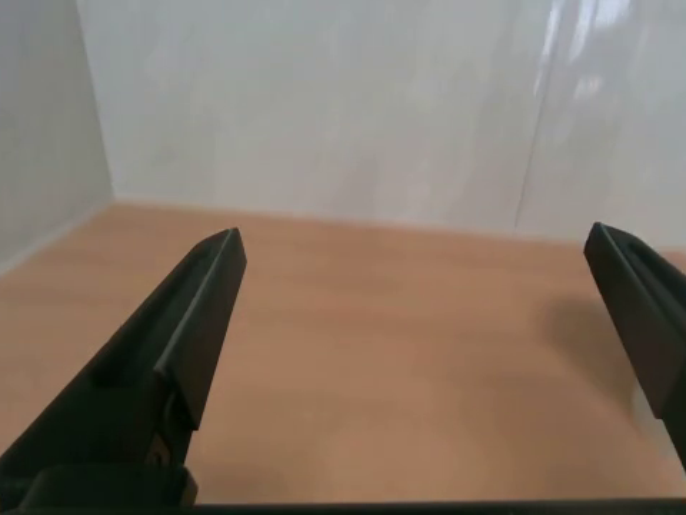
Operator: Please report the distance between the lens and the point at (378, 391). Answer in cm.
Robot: Estimated at 46.9 cm.
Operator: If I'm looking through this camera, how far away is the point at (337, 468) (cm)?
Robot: Its depth is about 39.1 cm.
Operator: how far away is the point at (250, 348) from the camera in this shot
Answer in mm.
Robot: Close to 523 mm.
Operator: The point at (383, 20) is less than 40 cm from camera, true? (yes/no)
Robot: No
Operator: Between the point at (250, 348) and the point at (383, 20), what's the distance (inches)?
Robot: Roughly 20.8 in.
